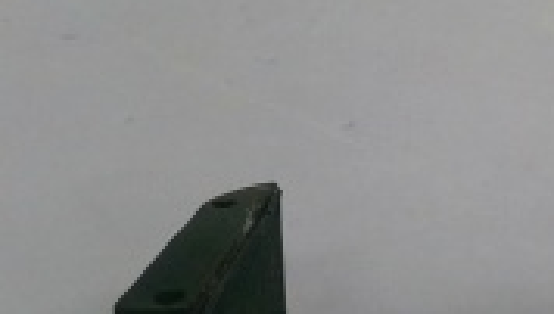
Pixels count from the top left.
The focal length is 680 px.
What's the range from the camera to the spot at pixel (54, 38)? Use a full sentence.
The range from the camera to the spot at pixel (54, 38) is 19.5cm.

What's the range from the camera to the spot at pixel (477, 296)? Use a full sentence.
The range from the camera to the spot at pixel (477, 296) is 12.9cm.

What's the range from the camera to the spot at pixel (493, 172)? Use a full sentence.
The range from the camera to the spot at pixel (493, 172) is 15.1cm.

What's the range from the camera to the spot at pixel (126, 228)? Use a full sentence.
The range from the camera to the spot at pixel (126, 228) is 14.9cm.

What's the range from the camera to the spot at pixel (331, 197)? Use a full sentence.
The range from the camera to the spot at pixel (331, 197) is 15.0cm.

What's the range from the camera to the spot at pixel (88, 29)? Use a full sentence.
The range from the camera to the spot at pixel (88, 29) is 19.7cm.

